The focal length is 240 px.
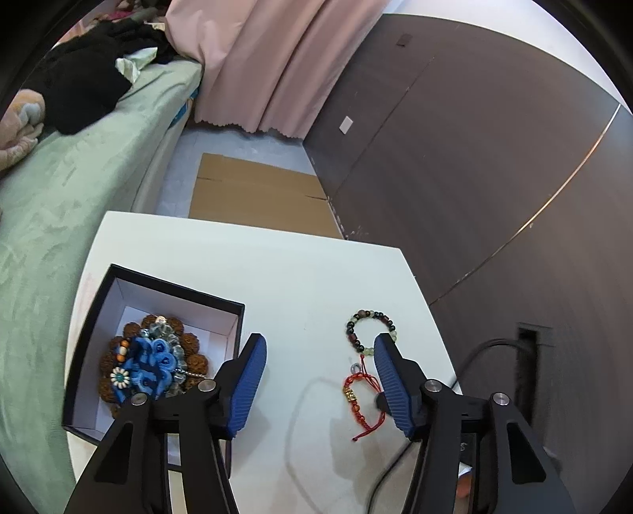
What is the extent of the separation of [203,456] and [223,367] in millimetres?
42

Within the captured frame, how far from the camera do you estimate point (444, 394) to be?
0.069 meters

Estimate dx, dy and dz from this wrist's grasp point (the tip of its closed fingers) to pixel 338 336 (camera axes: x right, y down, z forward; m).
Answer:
(0.021, 0.029, 0.118)

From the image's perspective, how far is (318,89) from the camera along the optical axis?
3.811ft

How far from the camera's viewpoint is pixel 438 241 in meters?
0.685

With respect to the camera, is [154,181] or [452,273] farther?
[452,273]

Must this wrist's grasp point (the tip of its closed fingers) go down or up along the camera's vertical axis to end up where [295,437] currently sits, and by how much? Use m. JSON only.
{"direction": "down", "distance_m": 0.098}

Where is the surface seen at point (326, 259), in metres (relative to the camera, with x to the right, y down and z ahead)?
(0.011, -0.020, 0.308)

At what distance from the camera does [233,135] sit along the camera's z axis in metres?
1.248

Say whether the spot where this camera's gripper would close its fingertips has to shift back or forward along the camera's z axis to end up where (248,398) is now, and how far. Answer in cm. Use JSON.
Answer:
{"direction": "back", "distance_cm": 4.8}

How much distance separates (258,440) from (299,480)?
0.049 metres

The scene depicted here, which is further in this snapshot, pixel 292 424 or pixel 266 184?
pixel 266 184

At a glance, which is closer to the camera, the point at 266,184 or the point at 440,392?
the point at 440,392

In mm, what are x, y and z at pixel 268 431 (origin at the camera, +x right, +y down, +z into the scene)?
(-40, 124, 162)

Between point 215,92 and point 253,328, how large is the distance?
1325 millimetres

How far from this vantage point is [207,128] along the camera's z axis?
1.183 m

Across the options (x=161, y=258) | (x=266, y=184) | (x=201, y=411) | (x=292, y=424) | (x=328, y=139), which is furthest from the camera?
(x=328, y=139)

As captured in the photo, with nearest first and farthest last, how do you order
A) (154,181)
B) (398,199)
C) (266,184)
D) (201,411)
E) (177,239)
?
(201,411), (177,239), (154,181), (398,199), (266,184)

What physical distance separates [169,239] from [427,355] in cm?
33.9

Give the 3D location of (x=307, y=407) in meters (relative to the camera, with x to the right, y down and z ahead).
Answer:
(-0.009, 0.114, 0.189)

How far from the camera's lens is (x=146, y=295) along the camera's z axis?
14.3cm

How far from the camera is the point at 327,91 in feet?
3.919

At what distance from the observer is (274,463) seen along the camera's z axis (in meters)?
0.146

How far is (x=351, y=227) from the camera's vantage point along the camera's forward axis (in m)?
1.063

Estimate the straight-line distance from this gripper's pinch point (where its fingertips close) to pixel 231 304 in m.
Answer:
0.063

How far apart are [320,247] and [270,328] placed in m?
0.135

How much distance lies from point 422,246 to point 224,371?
76.6cm
